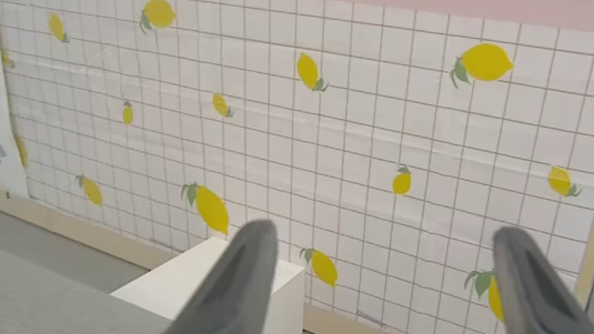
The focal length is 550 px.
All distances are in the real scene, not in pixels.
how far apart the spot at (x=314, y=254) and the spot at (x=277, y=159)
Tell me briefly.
About 18.3 cm.
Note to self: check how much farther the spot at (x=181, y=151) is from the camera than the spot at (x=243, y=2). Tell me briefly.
17.3 cm.
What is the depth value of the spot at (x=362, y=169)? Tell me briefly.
Somewhere near 87.9 cm.
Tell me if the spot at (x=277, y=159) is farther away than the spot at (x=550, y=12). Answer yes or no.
Yes.
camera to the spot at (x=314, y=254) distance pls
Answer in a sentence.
That's 98.3 cm.
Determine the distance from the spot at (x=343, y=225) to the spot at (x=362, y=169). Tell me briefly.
Around 11.2 cm, point to point.
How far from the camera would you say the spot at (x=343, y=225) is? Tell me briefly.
About 92.9 cm from the camera.
